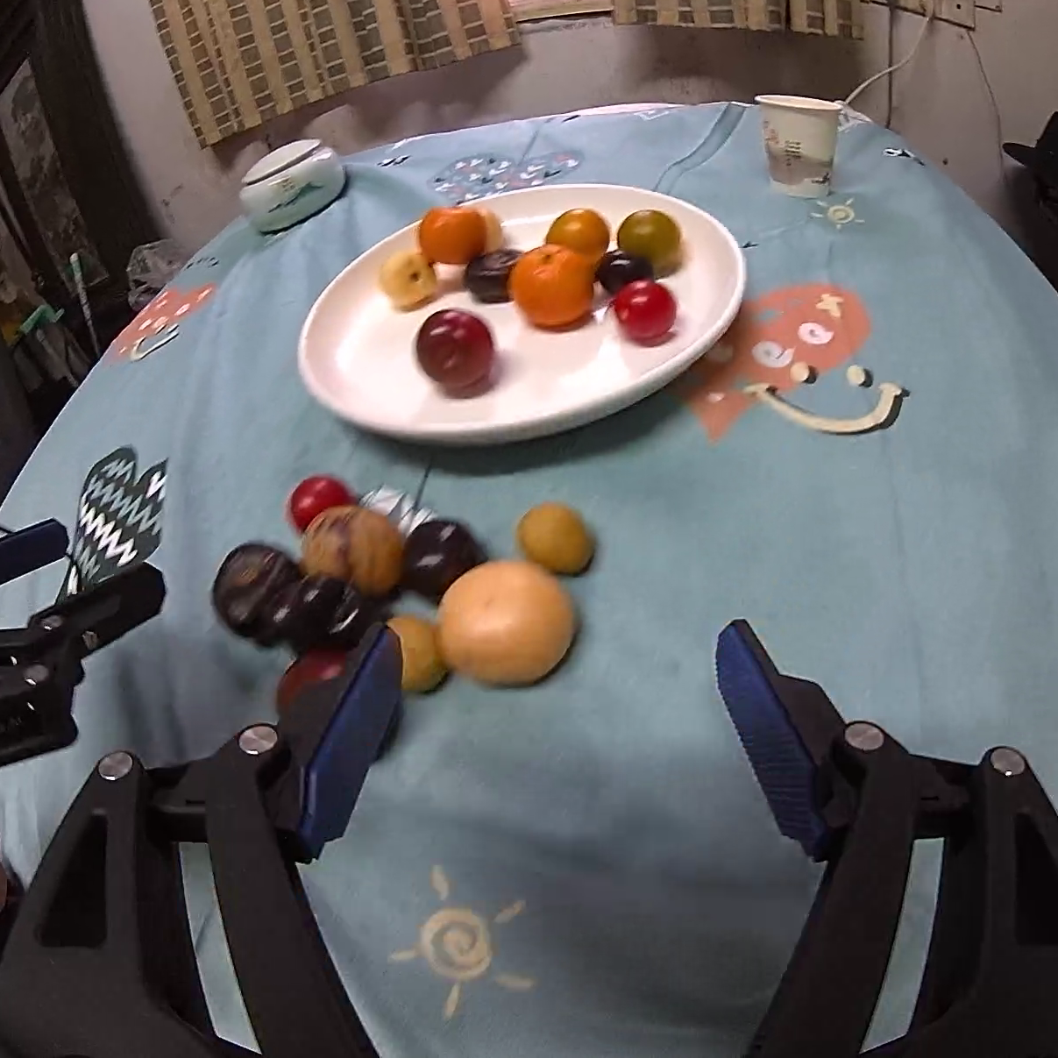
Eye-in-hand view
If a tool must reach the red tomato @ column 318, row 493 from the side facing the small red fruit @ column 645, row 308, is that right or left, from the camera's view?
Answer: right
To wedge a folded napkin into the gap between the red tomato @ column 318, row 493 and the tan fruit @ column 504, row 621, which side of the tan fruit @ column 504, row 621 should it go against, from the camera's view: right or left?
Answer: left
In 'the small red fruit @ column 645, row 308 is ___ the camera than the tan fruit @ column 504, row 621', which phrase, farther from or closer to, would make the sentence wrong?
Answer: closer to
